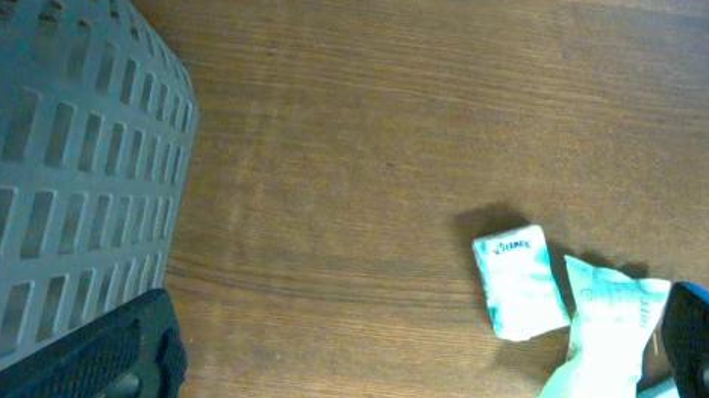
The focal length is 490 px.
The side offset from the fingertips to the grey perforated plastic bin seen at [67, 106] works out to 15.6 cm to the left.
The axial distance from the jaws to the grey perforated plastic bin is 12.7 cm.
